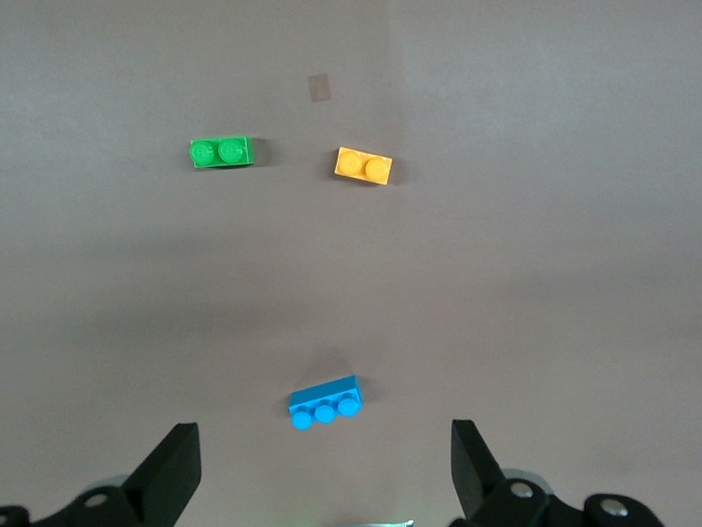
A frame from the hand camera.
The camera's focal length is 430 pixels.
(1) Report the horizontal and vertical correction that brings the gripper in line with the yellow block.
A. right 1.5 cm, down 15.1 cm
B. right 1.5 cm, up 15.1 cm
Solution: B
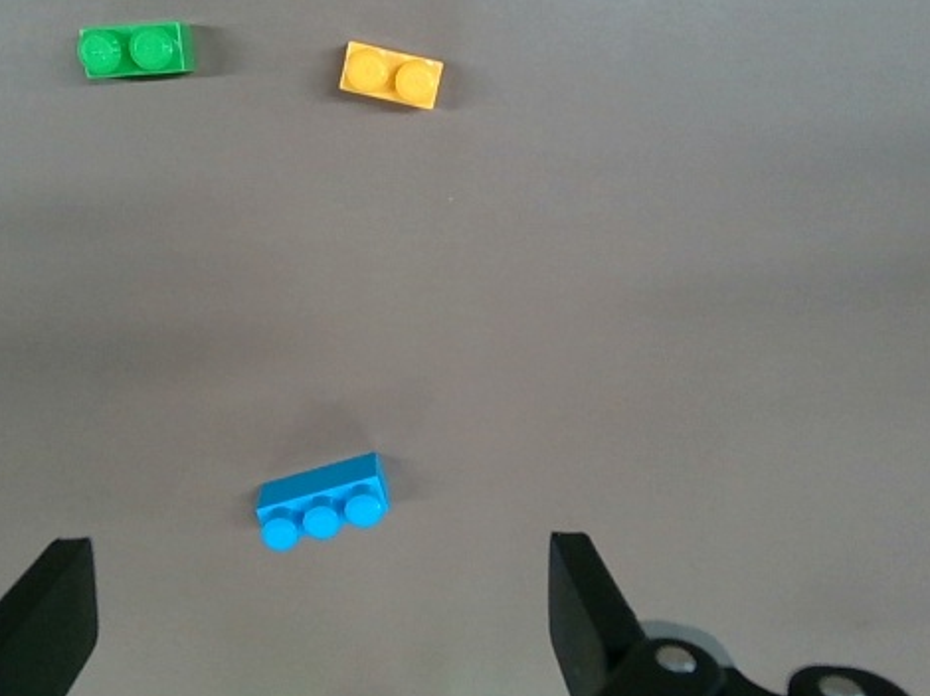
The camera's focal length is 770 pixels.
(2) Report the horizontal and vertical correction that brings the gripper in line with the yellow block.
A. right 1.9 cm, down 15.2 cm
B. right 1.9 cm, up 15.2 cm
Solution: B
